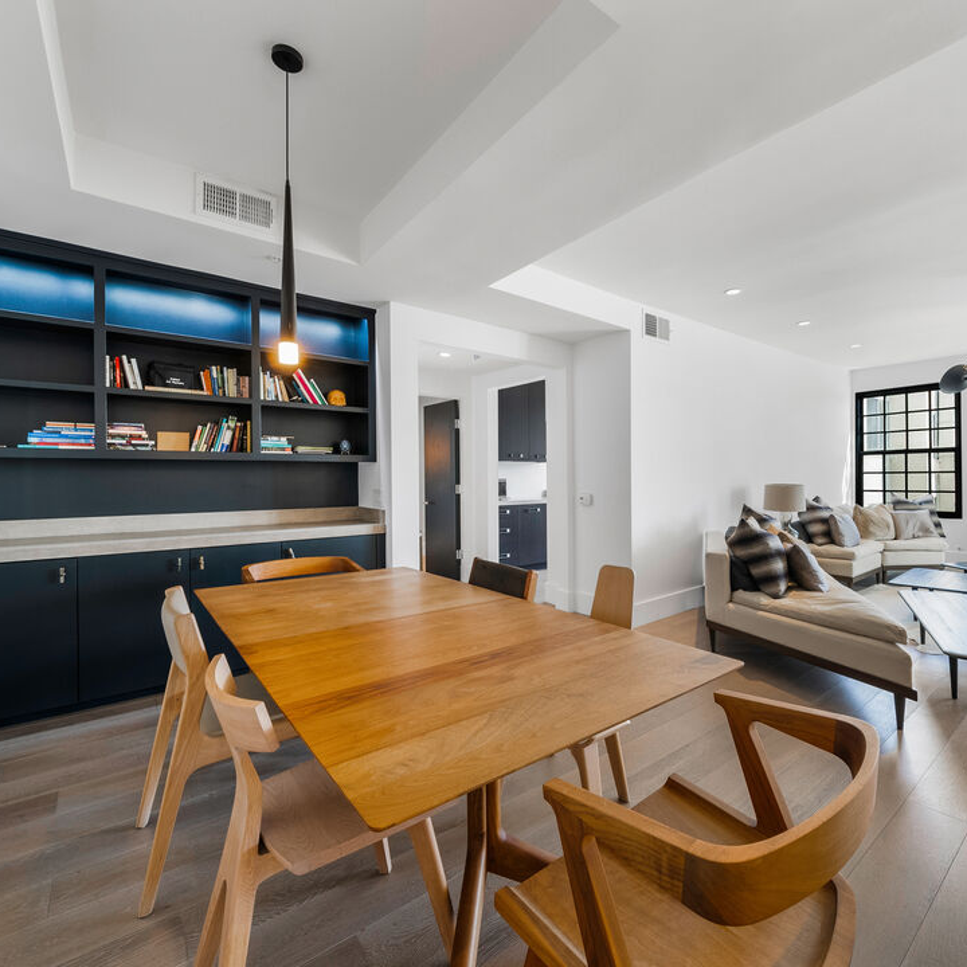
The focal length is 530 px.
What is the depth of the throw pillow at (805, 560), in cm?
343.8
